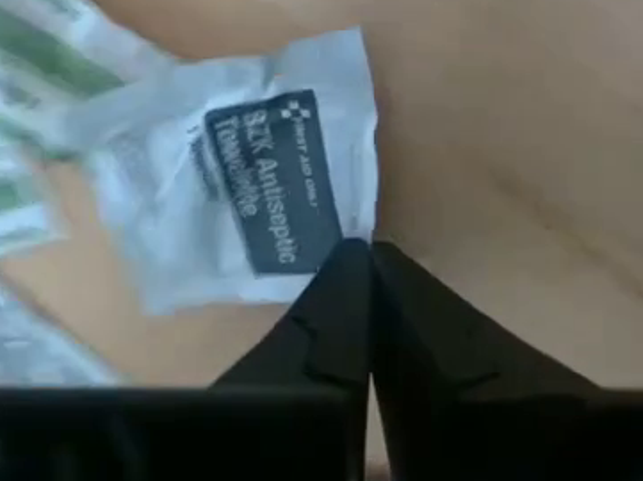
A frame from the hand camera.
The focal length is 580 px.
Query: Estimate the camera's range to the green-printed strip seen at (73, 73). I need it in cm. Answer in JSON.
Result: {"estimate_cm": 11.1}
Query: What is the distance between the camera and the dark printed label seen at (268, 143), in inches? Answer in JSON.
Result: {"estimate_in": 4.1}
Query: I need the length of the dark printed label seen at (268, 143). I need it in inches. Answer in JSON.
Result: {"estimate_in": 1.3}
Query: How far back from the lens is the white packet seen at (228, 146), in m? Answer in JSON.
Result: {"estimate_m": 0.107}
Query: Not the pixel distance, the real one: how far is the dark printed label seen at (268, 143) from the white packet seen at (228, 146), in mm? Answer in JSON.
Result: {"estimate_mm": 8}
